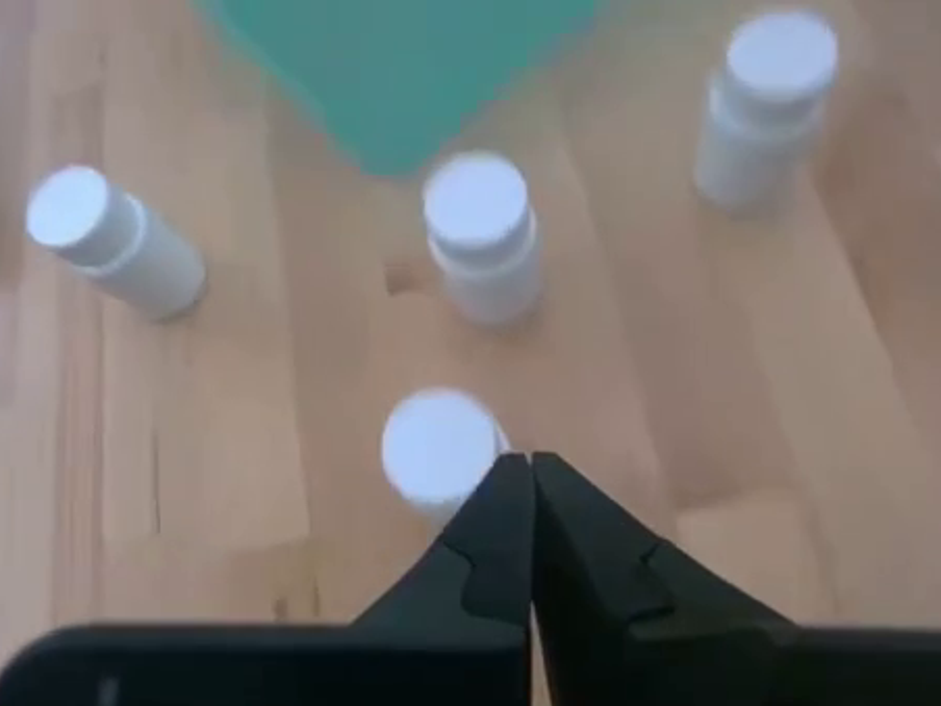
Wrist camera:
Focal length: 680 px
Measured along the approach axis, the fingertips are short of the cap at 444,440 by 8.9cm.
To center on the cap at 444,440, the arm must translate left.
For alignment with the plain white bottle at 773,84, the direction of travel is right.
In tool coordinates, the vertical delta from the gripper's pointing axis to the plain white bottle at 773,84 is 6.8cm up.
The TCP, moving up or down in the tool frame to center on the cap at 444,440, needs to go 3.4cm down.
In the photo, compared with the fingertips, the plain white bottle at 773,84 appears higher.
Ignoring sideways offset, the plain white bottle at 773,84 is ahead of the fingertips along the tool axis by 14.9cm.
